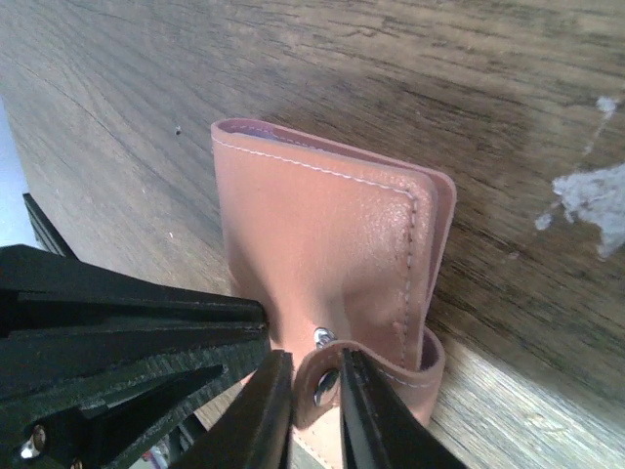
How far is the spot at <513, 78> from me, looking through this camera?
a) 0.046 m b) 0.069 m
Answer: b
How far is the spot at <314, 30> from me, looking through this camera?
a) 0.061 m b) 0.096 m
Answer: b
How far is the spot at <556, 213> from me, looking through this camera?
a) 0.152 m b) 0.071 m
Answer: b
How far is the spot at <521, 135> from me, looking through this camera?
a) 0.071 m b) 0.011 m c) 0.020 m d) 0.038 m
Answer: a
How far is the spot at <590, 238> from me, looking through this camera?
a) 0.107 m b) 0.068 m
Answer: b
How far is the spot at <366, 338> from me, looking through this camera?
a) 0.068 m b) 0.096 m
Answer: b
